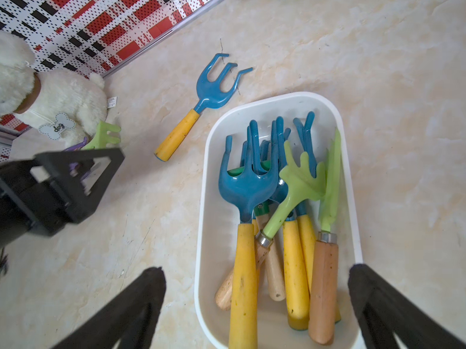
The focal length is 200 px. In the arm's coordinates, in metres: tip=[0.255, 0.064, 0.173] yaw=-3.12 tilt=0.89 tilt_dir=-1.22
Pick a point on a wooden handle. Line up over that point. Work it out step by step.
Wooden handle: pixel (324, 275)
Spot straight below the gripper: (301, 265)
Offset right in the picture ≈ 0.023 m
Offset up in the picture ≈ -0.006 m
Picture right, in the arm's axes = (cos(yaw), sin(yaw)) = (cos(-3.12), sin(-3.12)) = (-1.000, -0.022)
Picture up, in the arm's axes = (-sin(yaw), cos(yaw)) = (0.022, -1.000)
Move = offset right × picture right + offset up × picture up = 0.023 × (-1.000, -0.022) + (-0.006) × (0.022, -1.000) = (-0.023, 0.005) m
New position = tip + move = (0.255, 0.064) + (-0.023, 0.005) = (0.232, 0.069) m
Distance to move = √((-0.023)² + 0.005²) = 0.024 m
Lined up to begin with (within 0.02 m)? 0.024 ≥ 0.02, so no
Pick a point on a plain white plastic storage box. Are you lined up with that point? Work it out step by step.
Plain white plastic storage box: pixel (293, 105)
Spot straight below the gripper: (301, 265)
Offset right in the picture ≈ 0.007 m, after correcting for the viewing angle (in raw pixels, the point is left of the landing spot)
Offset up in the picture ≈ 0.167 m
Picture right, in the arm's axes = (cos(yaw), sin(yaw)) = (cos(-3.12), sin(-3.12)) = (-1.000, -0.022)
Picture up, in the arm's axes = (-sin(yaw), cos(yaw)) = (0.022, -1.000)
Move = offset right × picture right + offset up × picture up = 0.007 × (-1.000, -0.022) + 0.167 × (0.022, -1.000) = (-0.003, -0.167) m
New position = tip + move = (0.255, 0.064) + (-0.003, -0.167) = (0.252, -0.103) m
Distance to move = √((-0.003)² + (-0.167)²) = 0.167 m
Lined up (within 0.02 m)? 0.167 ≥ 0.02, so no
